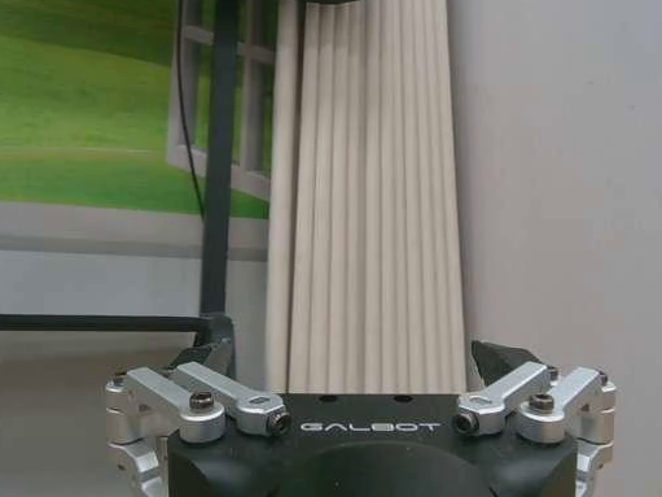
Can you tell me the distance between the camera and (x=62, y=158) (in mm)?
895

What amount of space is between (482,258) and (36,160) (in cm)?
82.1

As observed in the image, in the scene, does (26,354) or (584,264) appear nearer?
(584,264)

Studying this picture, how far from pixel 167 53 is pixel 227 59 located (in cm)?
16.2

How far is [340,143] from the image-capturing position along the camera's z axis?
917mm

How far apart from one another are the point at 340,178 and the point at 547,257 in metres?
0.37

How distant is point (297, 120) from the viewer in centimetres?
92.4

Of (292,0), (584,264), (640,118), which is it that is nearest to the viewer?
(640,118)

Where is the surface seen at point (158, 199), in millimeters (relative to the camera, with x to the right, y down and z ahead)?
(-321, -92, 939)

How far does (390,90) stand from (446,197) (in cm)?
23.2

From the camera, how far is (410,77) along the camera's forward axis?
97.5cm

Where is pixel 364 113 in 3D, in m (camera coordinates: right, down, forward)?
(0.064, -0.255, 0.948)

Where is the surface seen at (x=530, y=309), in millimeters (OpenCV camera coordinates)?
(324, 98, 825)

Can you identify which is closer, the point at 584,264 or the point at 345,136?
the point at 584,264

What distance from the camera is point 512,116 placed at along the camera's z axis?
0.88 meters

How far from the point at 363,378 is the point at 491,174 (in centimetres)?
43.4

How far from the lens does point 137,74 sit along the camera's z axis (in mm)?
953

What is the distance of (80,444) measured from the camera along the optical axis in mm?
856

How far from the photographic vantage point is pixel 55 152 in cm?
89.2

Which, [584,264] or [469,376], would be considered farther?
[469,376]

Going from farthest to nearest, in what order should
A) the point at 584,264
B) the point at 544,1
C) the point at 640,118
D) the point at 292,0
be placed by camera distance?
the point at 292,0 → the point at 544,1 → the point at 584,264 → the point at 640,118

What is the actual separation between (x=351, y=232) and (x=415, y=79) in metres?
0.34

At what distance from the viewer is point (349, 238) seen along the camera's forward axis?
0.90 meters
